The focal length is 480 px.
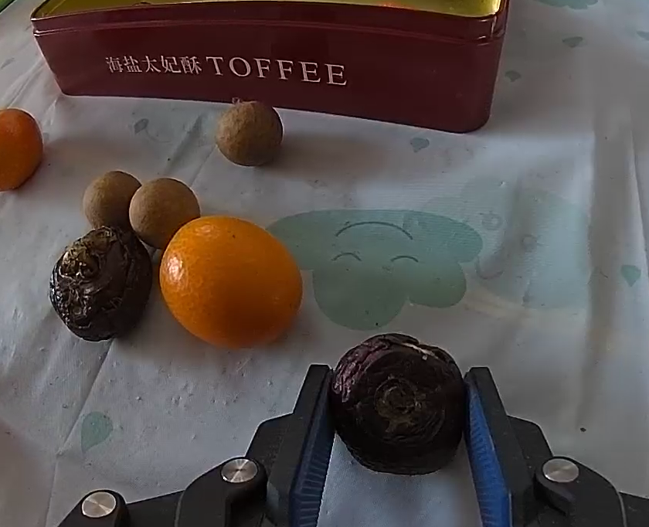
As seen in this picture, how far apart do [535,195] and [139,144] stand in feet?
0.53

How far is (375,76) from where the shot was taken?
165 mm

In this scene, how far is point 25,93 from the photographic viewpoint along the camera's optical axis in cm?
24.1

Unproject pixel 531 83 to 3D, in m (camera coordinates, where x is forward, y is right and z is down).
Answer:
(0.186, 0.090, -0.081)

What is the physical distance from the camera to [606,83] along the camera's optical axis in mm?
184

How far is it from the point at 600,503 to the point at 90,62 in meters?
0.26

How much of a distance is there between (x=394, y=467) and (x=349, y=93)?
0.13 m

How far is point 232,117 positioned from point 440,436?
0.407 feet

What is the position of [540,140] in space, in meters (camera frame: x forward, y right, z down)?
(0.168, 0.083, -0.049)

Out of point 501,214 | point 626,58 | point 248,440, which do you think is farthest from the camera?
point 626,58

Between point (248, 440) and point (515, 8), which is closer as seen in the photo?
point (248, 440)

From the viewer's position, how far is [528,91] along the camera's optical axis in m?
0.18

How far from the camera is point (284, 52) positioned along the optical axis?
6.62 inches

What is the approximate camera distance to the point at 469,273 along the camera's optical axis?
14.2 centimetres

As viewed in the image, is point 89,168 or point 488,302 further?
point 89,168

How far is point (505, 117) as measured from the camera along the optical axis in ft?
0.58

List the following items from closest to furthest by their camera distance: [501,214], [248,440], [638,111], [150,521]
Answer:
[150,521] → [248,440] → [501,214] → [638,111]

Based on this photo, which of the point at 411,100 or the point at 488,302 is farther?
the point at 411,100

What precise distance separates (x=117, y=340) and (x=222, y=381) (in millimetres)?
41

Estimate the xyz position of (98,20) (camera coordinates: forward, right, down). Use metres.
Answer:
(0.177, -0.106, -0.106)

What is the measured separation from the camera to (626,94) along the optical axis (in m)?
0.18

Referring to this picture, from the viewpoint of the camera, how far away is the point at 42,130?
0.21 meters

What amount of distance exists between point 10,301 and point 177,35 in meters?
0.12
